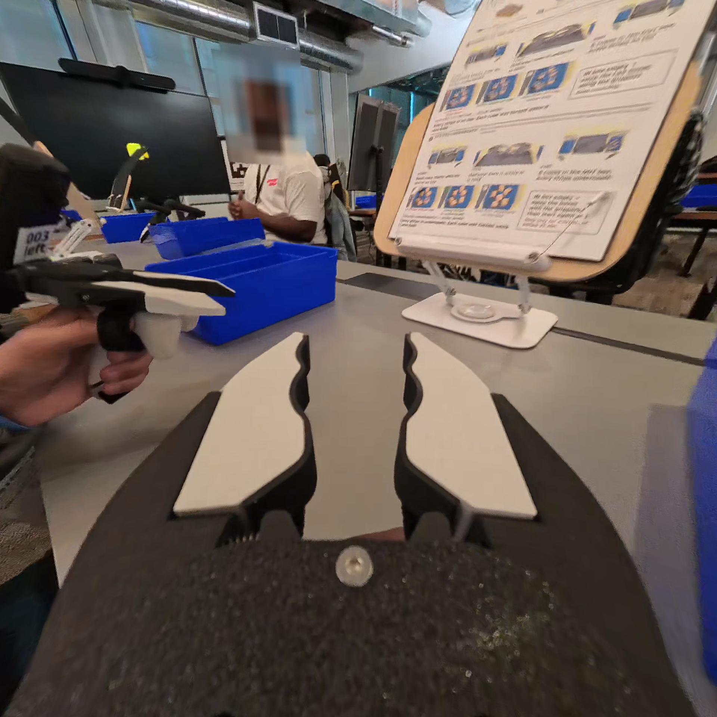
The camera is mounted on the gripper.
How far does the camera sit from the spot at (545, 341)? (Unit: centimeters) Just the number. 44.2
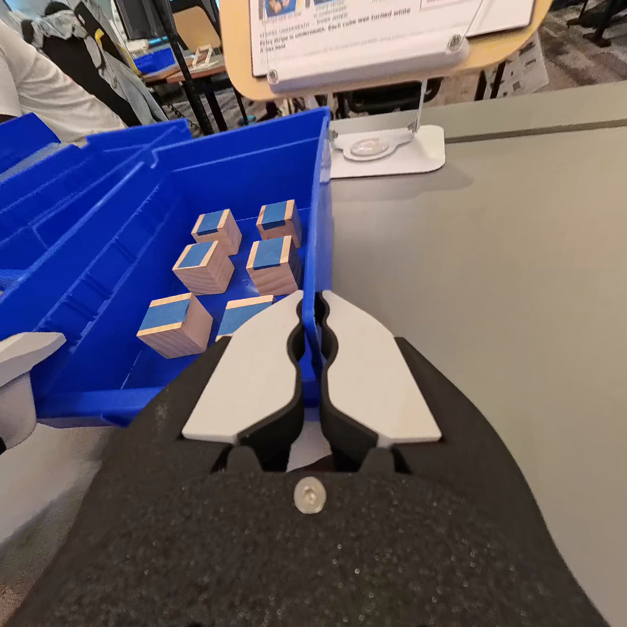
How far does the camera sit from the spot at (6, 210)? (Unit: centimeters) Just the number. 35.7
